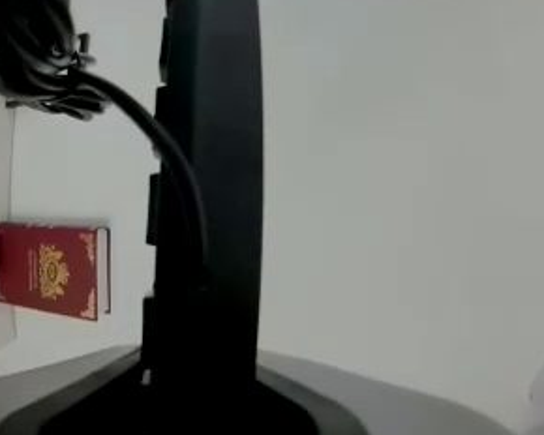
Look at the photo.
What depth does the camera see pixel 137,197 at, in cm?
47.3 cm
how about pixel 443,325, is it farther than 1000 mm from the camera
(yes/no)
No
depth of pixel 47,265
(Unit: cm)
41.5 cm
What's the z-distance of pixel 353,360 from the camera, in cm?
50.6 cm
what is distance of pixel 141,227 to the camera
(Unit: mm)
476 mm
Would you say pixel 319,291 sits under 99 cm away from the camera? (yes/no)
Yes
